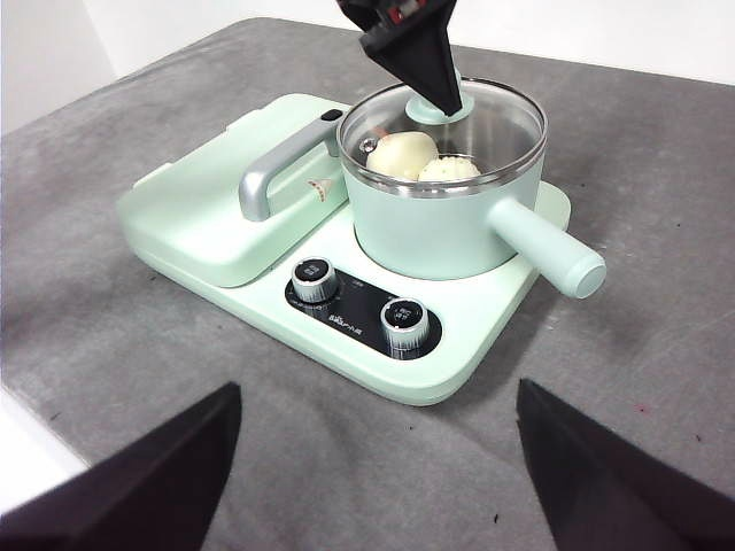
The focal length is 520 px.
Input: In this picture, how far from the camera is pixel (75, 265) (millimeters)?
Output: The camera is 555mm from pixel (75, 265).
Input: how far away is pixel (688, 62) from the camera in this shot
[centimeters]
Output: It's about 67.2cm away.
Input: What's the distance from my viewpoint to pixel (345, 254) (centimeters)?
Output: Close to 43.4cm.
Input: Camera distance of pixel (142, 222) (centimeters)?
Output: 44.9cm or so.
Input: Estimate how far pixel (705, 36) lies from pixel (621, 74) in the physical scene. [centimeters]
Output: Somewhere around 10.3cm.
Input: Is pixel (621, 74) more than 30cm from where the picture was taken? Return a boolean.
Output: True
